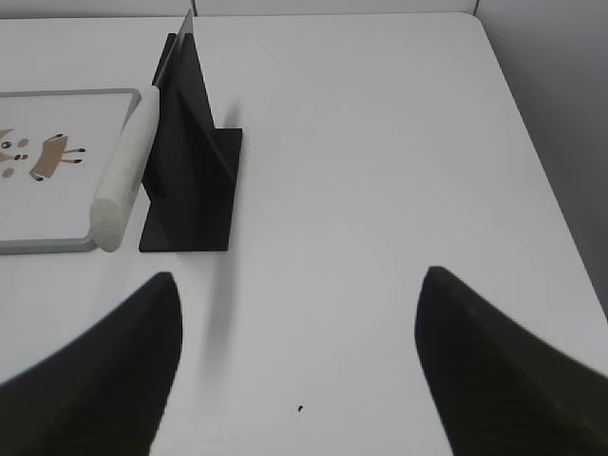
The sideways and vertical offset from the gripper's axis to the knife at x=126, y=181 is 9.7 cm left and 2.3 cm down.
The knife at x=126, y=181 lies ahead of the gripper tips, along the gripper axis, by 15.4 cm.
